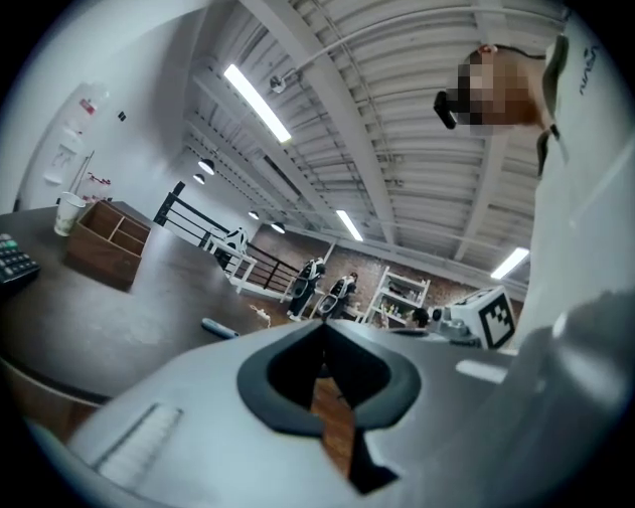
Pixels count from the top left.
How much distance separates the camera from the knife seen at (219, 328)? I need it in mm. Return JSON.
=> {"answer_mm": 340}
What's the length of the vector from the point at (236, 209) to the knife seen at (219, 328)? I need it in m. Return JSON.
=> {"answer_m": 5.478}
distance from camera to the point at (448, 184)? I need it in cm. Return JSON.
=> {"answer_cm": 166.1}
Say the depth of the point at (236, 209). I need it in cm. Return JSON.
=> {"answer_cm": 485.4}
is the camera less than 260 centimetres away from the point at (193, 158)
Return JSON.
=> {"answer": false}
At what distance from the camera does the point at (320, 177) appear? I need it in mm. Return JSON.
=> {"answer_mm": 3077}
